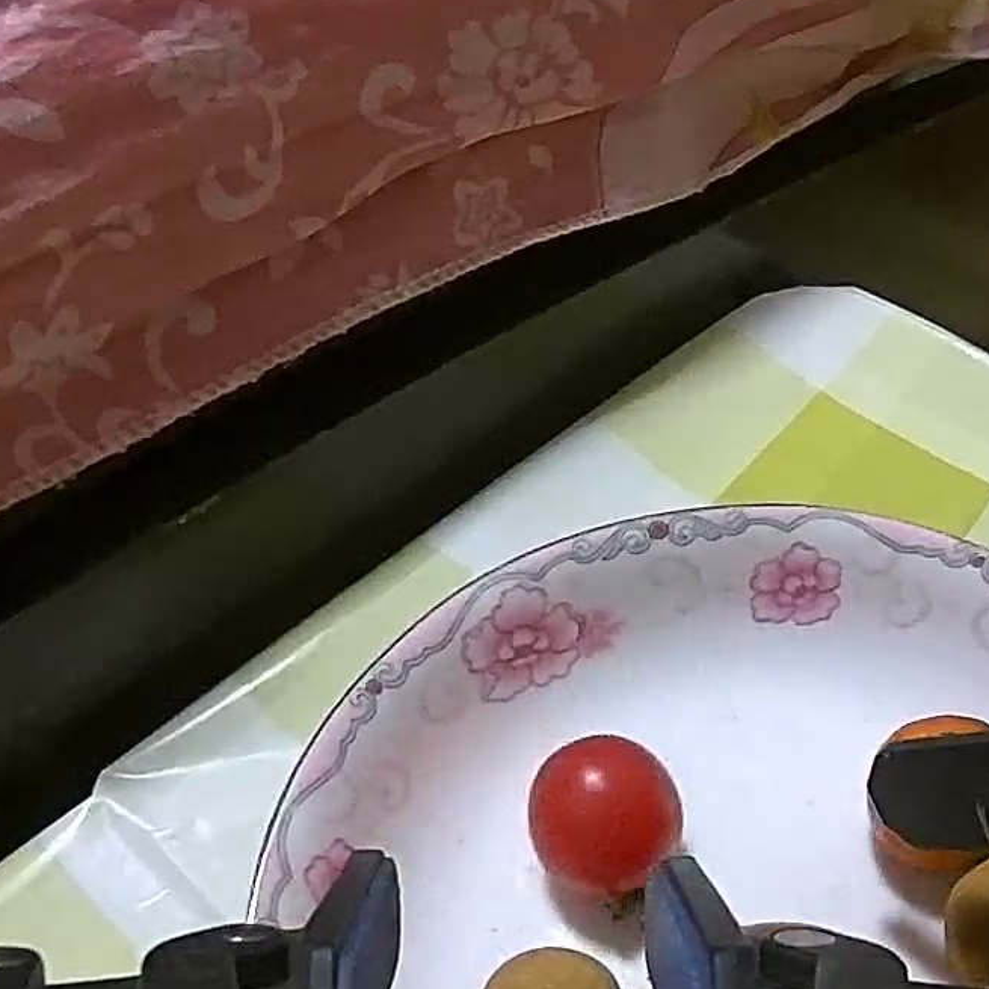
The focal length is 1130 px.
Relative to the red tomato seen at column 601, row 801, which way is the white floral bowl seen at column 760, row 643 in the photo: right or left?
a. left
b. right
b
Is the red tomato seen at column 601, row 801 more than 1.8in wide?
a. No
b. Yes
a
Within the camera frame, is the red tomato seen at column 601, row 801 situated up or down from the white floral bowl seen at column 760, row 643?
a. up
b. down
b
